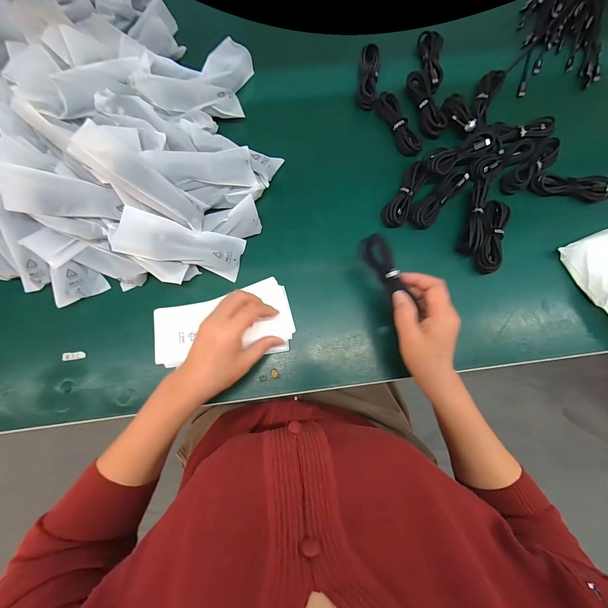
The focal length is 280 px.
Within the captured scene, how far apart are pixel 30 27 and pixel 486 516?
69.7cm

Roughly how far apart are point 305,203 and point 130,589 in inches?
17.15

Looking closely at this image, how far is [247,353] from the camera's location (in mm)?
317

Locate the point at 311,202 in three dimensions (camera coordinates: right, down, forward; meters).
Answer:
(0.012, -0.158, 0.428)

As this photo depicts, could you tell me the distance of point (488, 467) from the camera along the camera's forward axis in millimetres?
307

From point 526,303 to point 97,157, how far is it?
0.569 m

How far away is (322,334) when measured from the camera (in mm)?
383

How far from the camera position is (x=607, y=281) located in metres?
0.376

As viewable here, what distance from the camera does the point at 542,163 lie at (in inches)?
16.67

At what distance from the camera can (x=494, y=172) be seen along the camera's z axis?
0.422m

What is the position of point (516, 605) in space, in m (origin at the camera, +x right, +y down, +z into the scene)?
(0.120, 0.170, 0.156)

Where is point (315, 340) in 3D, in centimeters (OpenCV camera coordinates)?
(1.6, 5.1, 38.2)

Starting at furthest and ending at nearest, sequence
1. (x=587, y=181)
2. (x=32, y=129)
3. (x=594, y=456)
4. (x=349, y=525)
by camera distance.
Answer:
(x=594, y=456)
(x=587, y=181)
(x=32, y=129)
(x=349, y=525)

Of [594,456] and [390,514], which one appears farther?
[594,456]

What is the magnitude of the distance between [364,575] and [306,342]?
244 mm

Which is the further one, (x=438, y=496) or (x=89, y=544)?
(x=89, y=544)

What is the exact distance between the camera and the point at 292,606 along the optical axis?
150 mm

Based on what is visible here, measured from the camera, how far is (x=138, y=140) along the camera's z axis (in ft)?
1.128

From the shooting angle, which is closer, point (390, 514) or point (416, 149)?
point (390, 514)

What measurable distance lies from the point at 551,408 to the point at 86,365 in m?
1.550

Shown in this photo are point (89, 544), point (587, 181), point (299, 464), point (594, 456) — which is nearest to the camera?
point (299, 464)

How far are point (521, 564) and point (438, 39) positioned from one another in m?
0.674

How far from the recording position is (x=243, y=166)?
15.24 inches
